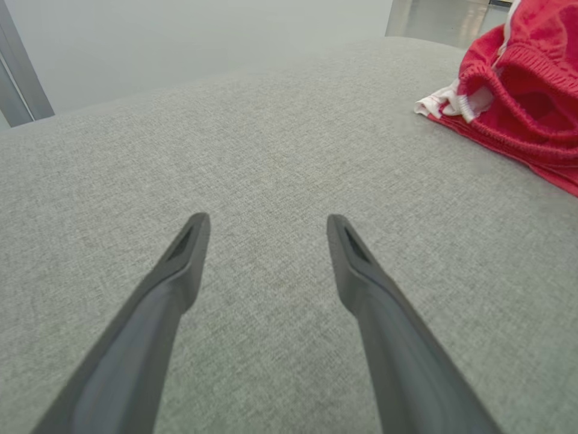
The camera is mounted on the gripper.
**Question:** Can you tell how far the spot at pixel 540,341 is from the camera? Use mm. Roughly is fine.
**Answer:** About 127 millimeters.

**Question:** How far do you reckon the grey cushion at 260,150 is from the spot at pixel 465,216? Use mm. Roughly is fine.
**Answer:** About 127 millimeters.

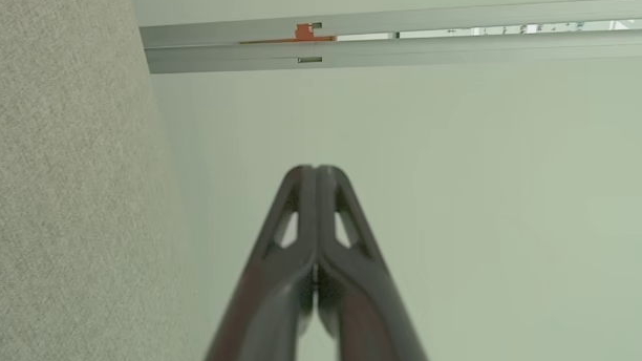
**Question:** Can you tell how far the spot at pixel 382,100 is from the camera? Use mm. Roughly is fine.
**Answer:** About 752 millimeters.

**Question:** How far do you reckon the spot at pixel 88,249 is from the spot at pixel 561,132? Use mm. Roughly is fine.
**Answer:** About 704 millimeters.

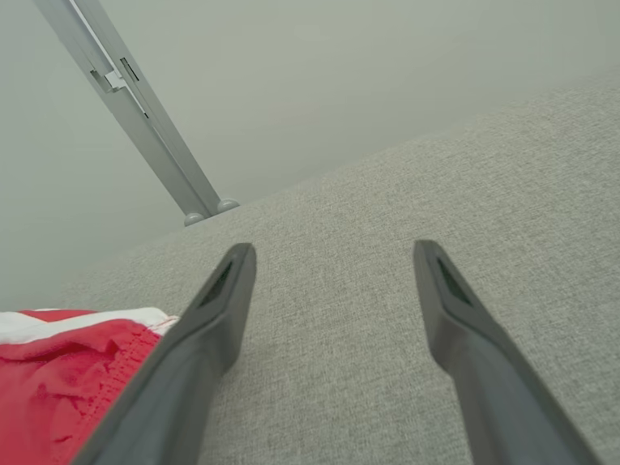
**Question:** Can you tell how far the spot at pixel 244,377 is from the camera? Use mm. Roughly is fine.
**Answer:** About 200 millimeters.

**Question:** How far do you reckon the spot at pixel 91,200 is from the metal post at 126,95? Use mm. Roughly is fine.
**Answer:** About 203 millimeters.

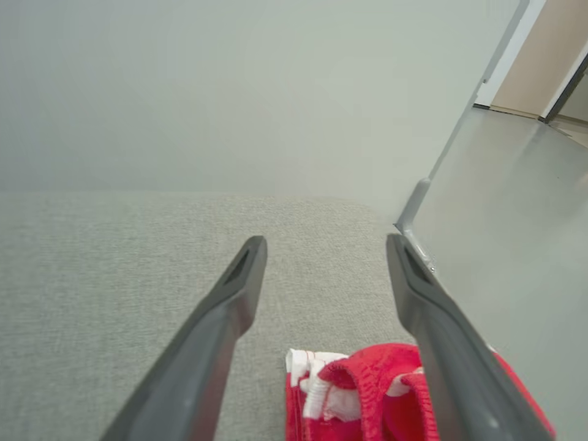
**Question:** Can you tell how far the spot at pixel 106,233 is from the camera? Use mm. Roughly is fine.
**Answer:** About 256 millimeters.

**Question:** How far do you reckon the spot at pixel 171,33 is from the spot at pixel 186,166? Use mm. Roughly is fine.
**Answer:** About 230 millimeters.

